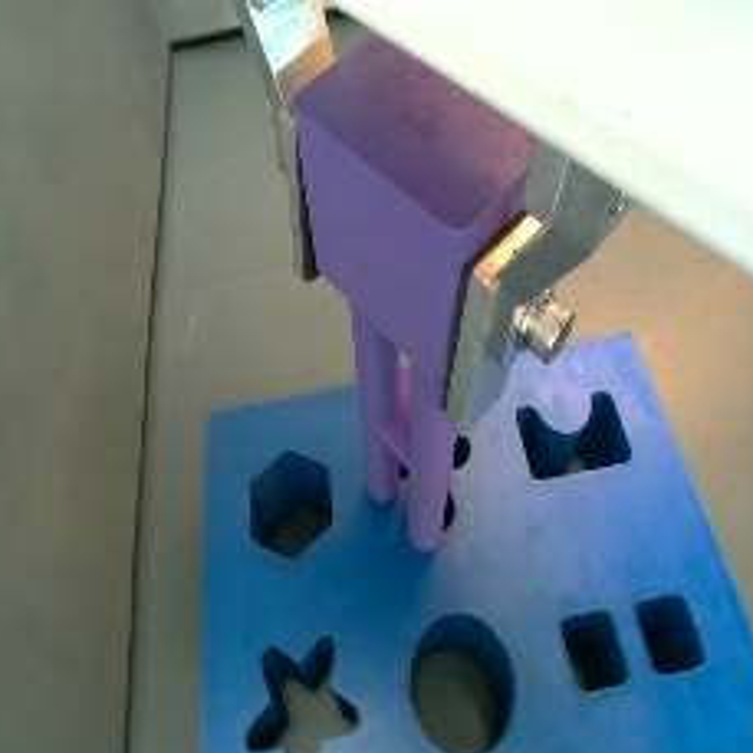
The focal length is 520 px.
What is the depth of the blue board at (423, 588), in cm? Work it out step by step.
True size: about 22.9 cm
Edges: (205, 588), (731, 588)
Size in the image = 731 - 205 = 526 px
Distance = focal length * true size / size in the image = 520 * 22.9 / 526 = 22.6 cm
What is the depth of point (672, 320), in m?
0.339
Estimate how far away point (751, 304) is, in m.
0.340
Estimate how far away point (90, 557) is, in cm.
26.7
